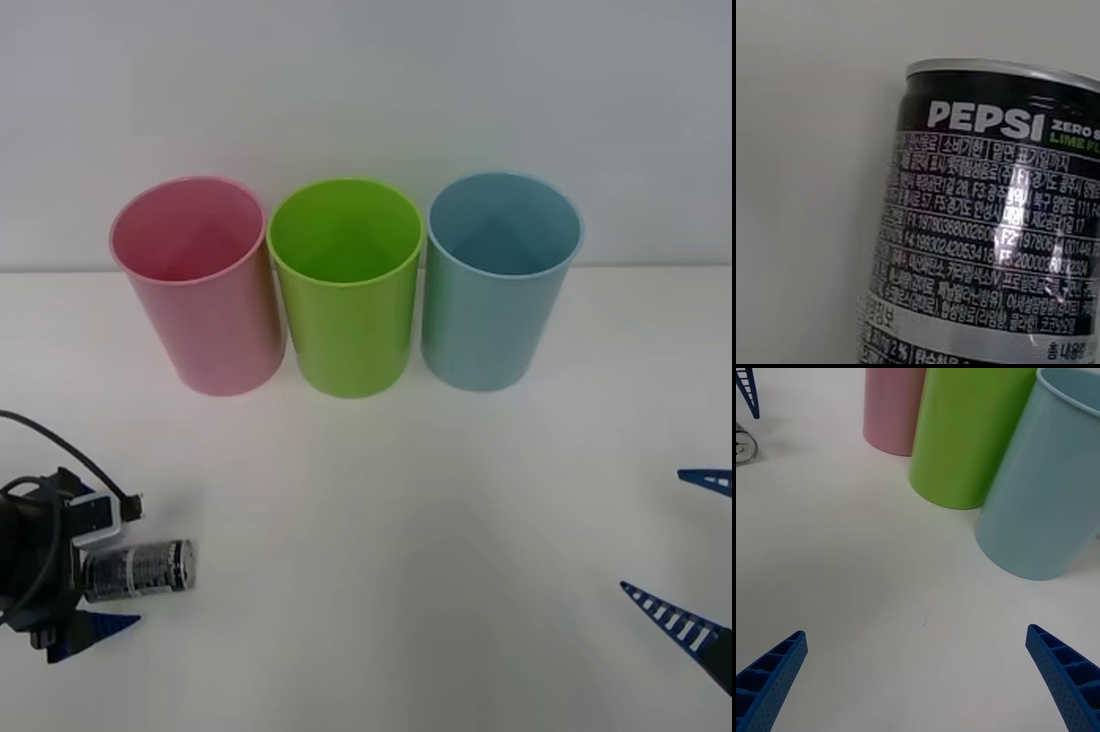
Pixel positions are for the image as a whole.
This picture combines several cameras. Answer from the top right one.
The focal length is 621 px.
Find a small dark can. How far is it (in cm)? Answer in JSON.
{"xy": [987, 330], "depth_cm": 11.9}
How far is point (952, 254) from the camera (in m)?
0.121
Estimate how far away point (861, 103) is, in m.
0.169
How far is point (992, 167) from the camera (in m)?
0.121
